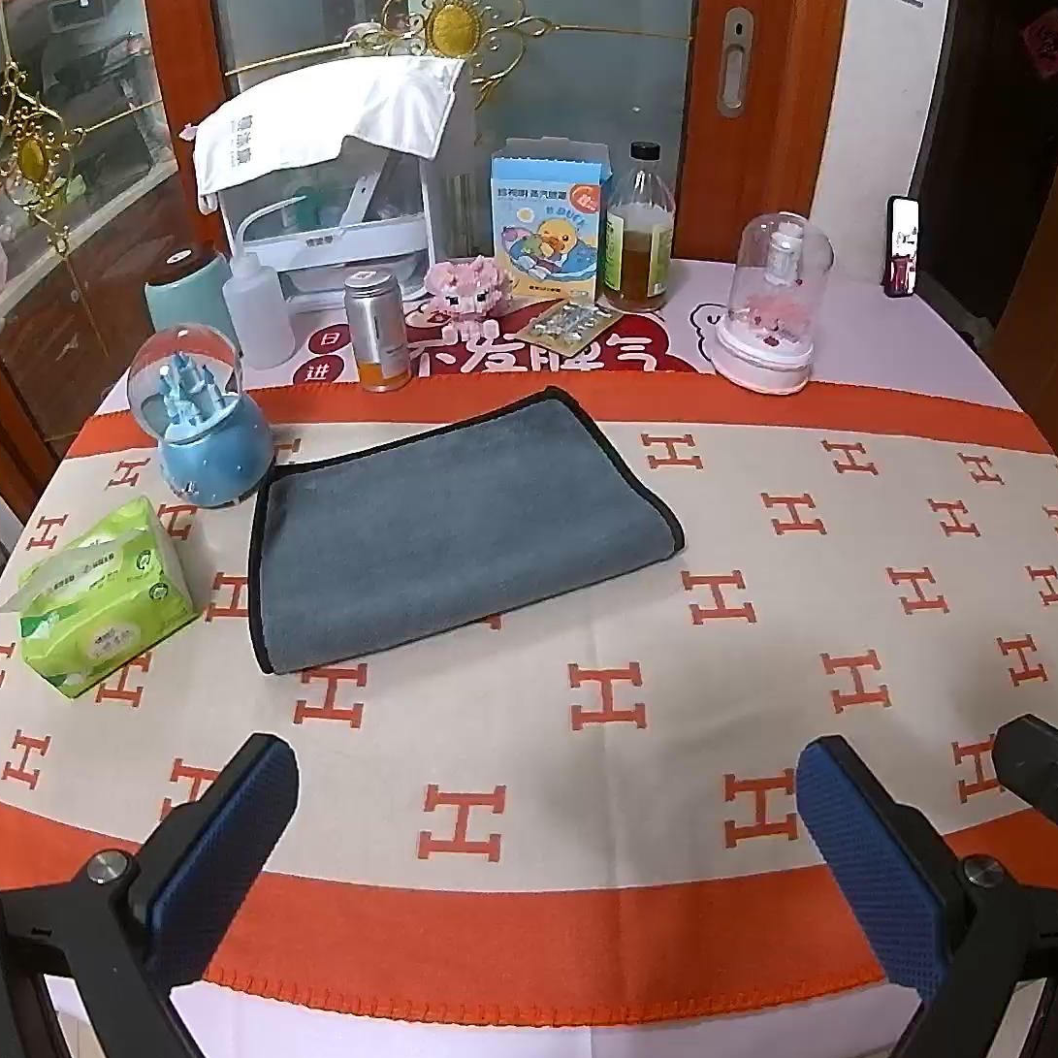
Q1. The green tissue pack: which way does the pink dome have to move to get there, right or left?
A1. Left

Q2. Which direction, right or left, would a robot push the pink toy to get it to the green tissue pack?
A2. Left

Q3. What 3D move in camera directions (left/right, up/down, forward/back) takes the grey towel located at (448, 531) to the position of the green tissue pack located at (104, 594)? Measure in centimeters. Round it.
A3. Left 23cm / down 4cm / back 9cm

Q4. left or right: which way should the blue snow globe move to be centred horizontally in the shot?
A4. Right

Q5. To reach the bottle, does the green tissue pack need to go left or right, judging by the image?
A5. Right

Q6. Camera-relative depth: does the bottle move closer or farther to get to the green tissue pack?
A6. Closer

